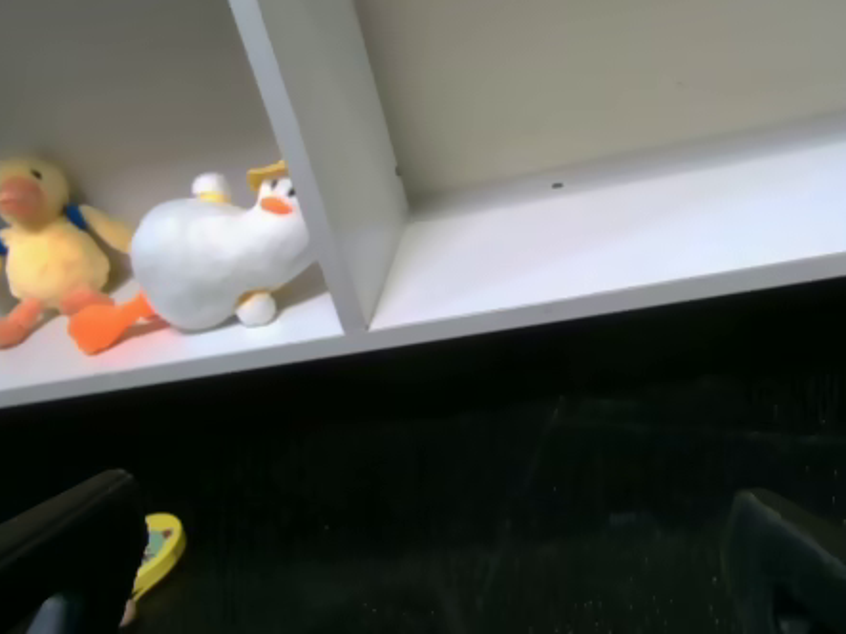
Q1. How far does the hand have to reach forward to get level with the white bird plush near x=218, y=253? In metres, please.
A1. 0.235

Q2. What's the camera depth reading for the yellow duck plush near x=44, y=249? In metres, please.
A2. 0.430

Q3. which way to nudge the arm for the white bird plush near x=218, y=253, left or right
A3. left

